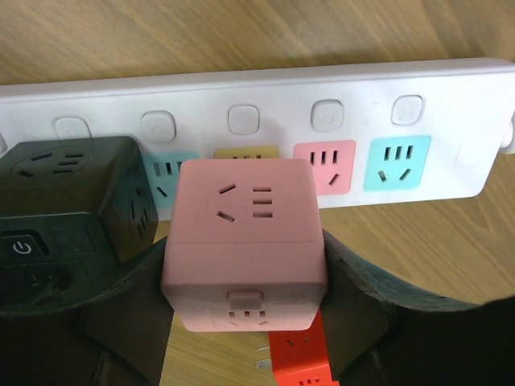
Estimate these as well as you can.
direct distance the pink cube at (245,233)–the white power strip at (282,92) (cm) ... 7.3
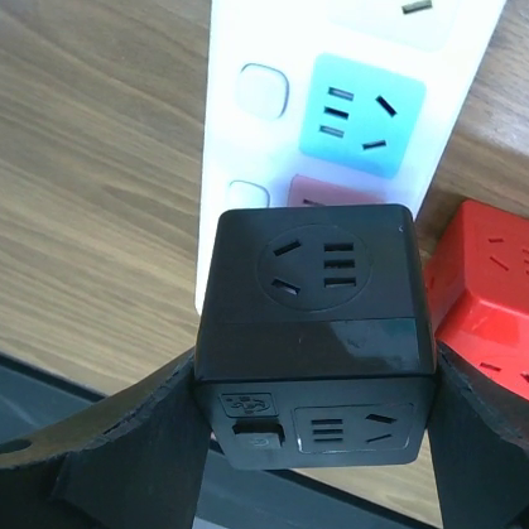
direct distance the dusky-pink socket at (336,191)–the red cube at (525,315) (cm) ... 7.5
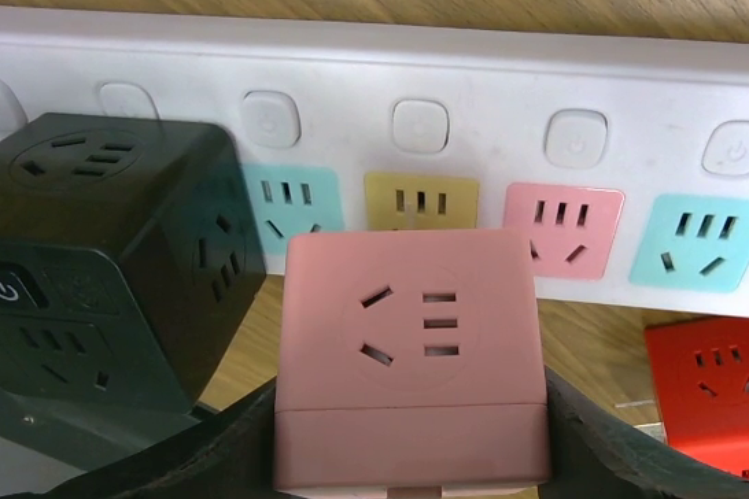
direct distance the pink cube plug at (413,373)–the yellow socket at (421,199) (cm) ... 7.0
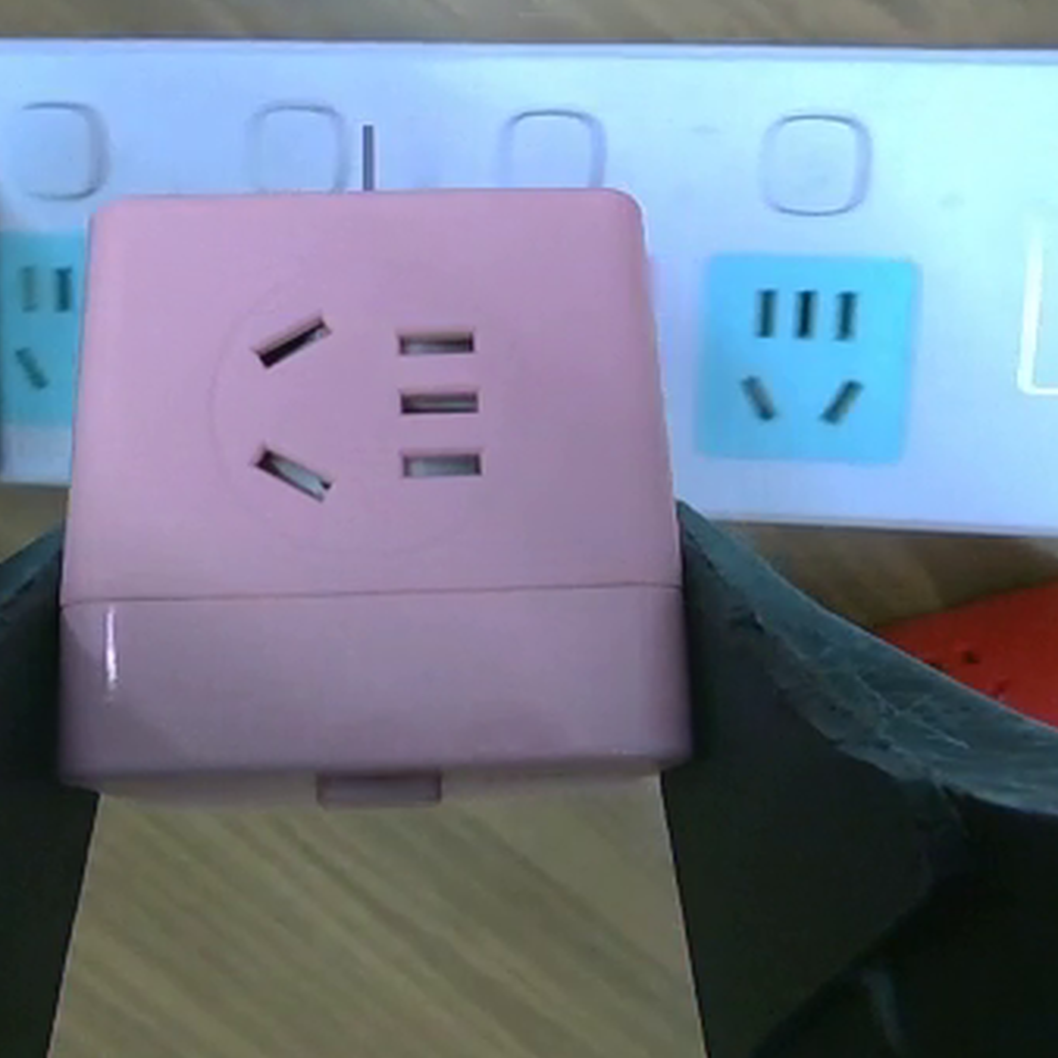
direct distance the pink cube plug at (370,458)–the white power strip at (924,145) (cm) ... 12.1
